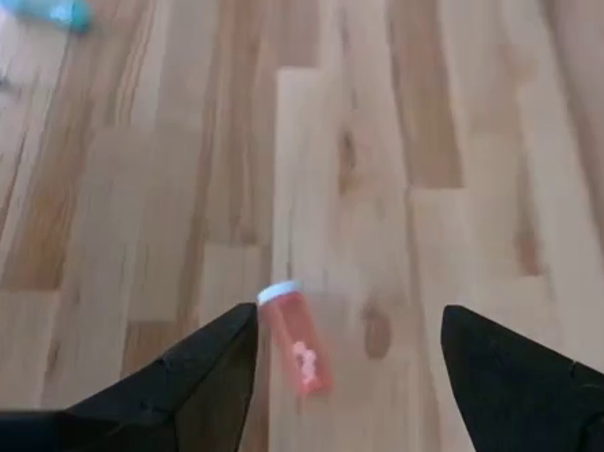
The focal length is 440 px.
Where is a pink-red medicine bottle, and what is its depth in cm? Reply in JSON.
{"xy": [283, 309], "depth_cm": 26.6}
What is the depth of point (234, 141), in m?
0.313
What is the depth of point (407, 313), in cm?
27.6
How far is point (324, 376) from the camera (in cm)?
26.1
